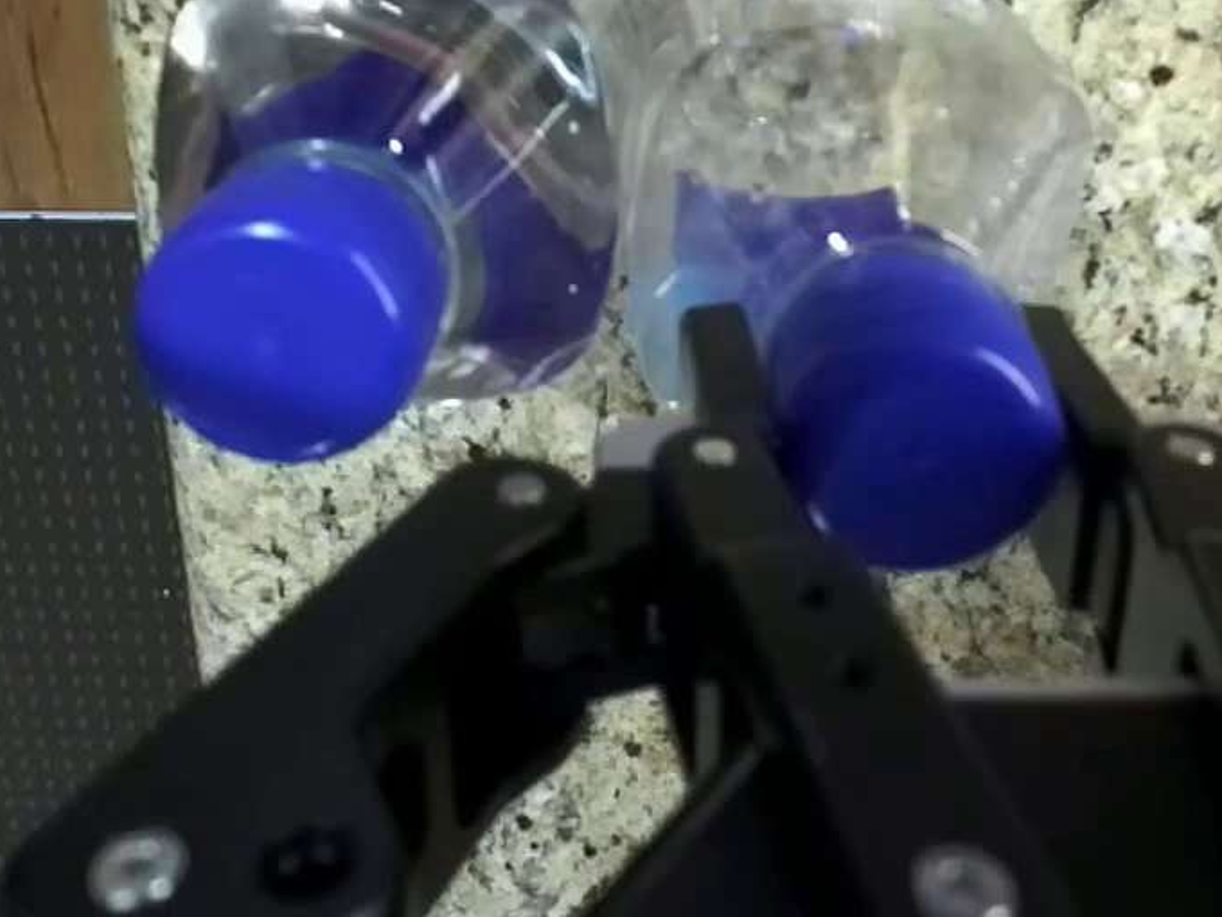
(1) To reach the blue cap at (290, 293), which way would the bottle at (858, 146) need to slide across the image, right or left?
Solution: Left.
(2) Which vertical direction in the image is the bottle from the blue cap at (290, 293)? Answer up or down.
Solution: Up.
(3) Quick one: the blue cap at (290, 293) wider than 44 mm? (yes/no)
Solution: No.
